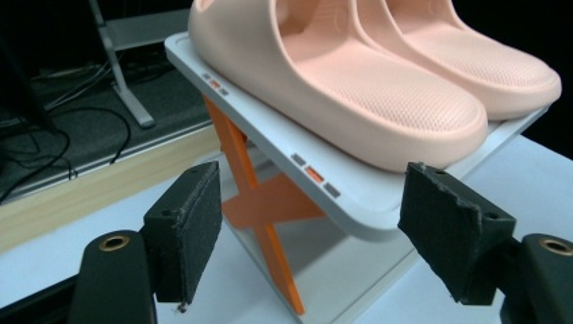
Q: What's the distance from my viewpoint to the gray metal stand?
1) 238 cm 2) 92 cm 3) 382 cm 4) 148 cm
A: 4
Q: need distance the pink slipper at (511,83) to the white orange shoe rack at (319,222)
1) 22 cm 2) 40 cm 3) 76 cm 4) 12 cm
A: 1
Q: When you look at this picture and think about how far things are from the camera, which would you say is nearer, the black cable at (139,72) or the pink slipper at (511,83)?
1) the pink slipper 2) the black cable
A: 1
